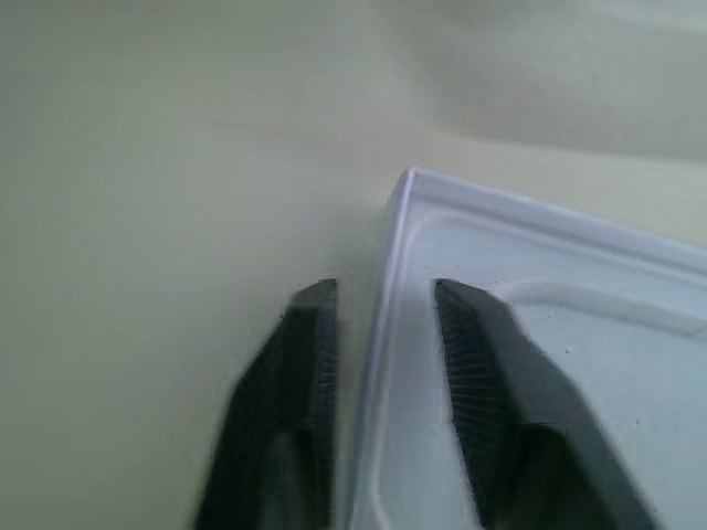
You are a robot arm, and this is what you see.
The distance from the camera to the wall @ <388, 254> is 11 cm.
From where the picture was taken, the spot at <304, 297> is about 8 cm away.
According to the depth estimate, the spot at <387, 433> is 9 cm from the camera.
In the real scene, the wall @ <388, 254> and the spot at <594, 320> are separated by 6 cm, point to point.
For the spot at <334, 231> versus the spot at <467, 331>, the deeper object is the spot at <334, 231>.
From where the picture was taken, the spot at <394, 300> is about 11 cm away.
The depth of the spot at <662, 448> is 11 cm.
